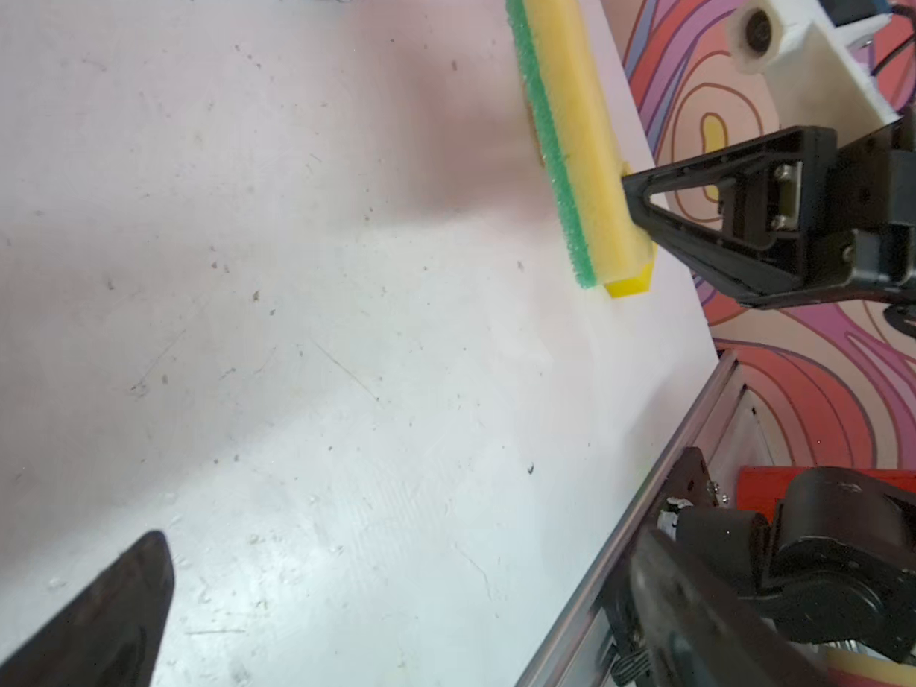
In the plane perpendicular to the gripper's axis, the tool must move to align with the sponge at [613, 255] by 3.2 inches to the right and 0.4 inches up.
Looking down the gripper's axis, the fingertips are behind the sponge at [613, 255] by 4.3 inches.
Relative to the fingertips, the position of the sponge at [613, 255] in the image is higher.
